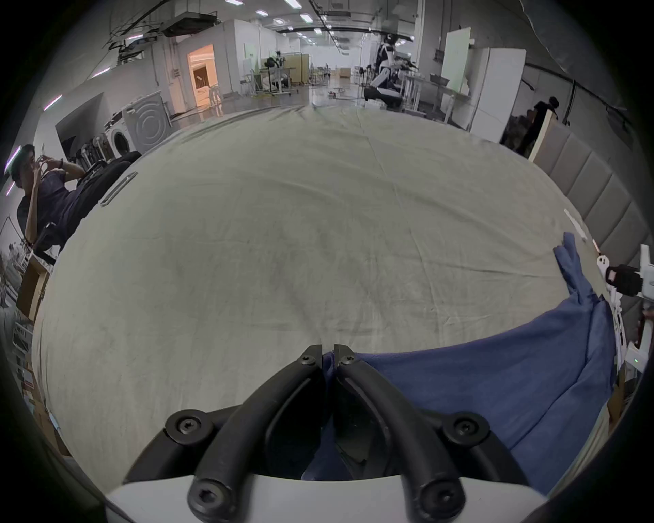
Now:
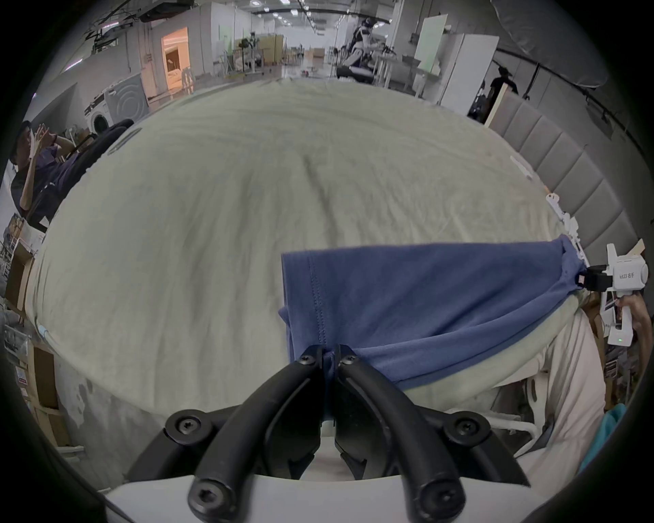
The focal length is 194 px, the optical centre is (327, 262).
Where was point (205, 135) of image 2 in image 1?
[175, 232]
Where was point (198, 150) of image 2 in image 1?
[160, 277]
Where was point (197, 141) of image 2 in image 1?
[163, 246]
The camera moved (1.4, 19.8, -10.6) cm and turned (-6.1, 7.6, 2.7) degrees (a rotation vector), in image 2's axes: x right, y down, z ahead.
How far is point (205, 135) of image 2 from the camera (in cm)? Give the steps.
Match in image 1: (175, 232)
Lens distortion: too large to triangulate
Depth by eye ≈ 27.4 cm
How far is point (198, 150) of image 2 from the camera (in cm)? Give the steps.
Match in image 1: (160, 277)
Lens distortion: too large to triangulate
Depth by eye ≈ 24.4 cm
